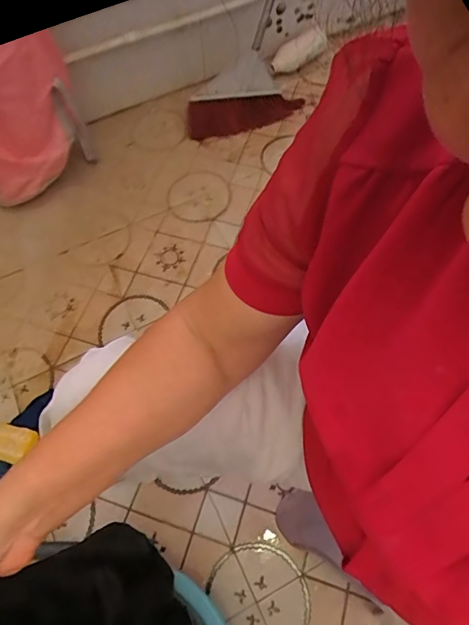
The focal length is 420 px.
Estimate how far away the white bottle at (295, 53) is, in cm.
140.1
